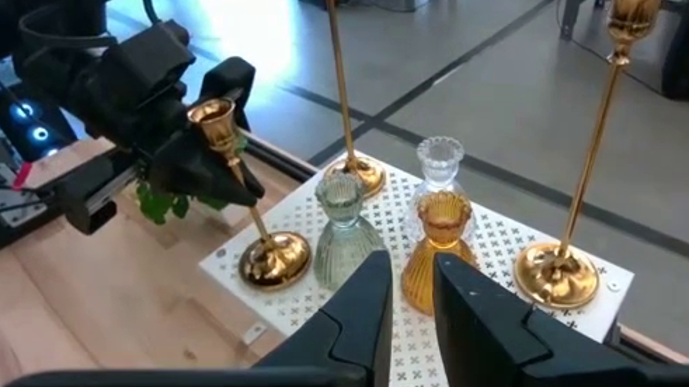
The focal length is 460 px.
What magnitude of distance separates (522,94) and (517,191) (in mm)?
782

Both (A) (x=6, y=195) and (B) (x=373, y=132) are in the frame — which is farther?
(B) (x=373, y=132)

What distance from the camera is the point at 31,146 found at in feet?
6.87

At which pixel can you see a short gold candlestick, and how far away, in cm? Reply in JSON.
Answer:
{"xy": [275, 261], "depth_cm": 41.0}

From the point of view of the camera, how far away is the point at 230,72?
0.40m

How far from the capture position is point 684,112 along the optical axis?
2092mm

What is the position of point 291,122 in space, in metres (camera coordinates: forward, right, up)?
(2.412, -0.272, 0.370)

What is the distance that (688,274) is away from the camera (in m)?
1.45

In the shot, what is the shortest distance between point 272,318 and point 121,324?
0.28 m

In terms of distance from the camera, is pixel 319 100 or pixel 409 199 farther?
pixel 319 100

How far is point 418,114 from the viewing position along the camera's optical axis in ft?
7.71

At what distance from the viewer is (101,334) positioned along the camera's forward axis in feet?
1.81

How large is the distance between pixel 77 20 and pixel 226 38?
3.22 meters

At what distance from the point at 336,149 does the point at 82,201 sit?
1.91 metres

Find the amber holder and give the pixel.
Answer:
(437, 246)

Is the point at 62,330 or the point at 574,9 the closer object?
the point at 62,330

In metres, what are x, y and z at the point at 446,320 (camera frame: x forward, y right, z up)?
(0.094, 0.022, -0.027)

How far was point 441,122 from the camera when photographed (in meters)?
2.26

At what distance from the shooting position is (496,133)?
2154 mm
